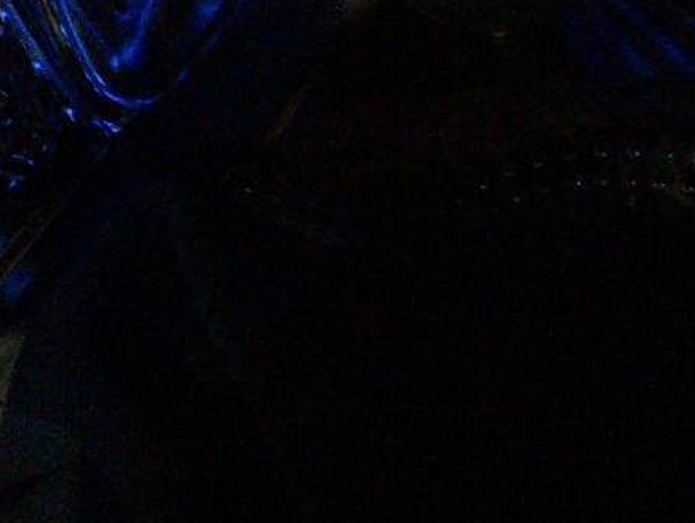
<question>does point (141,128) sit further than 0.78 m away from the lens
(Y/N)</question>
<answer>N</answer>
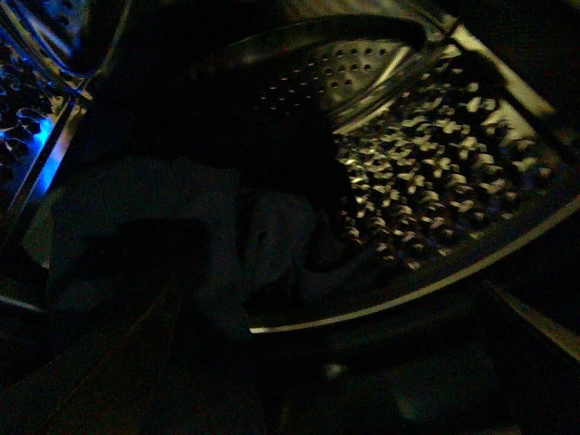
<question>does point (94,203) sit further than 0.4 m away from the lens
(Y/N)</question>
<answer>N</answer>
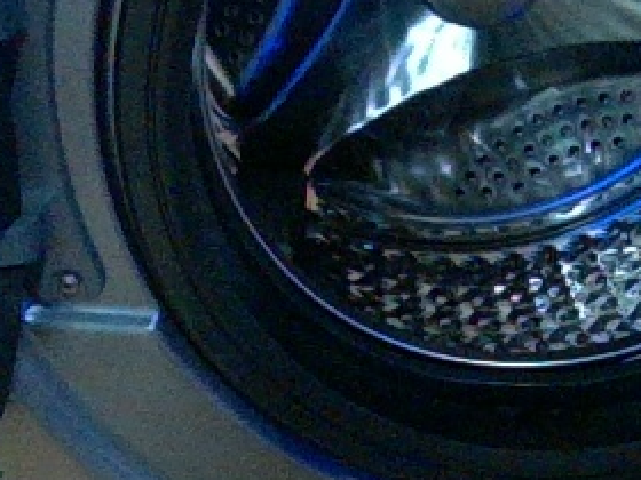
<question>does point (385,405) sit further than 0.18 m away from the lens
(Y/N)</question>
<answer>Y</answer>
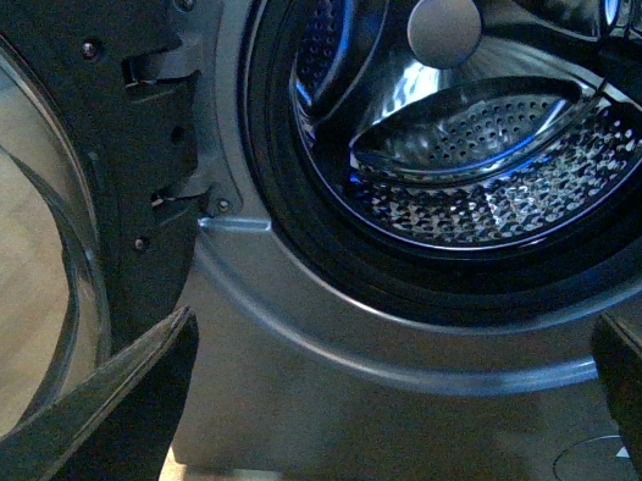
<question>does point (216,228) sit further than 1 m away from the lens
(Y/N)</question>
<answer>N</answer>
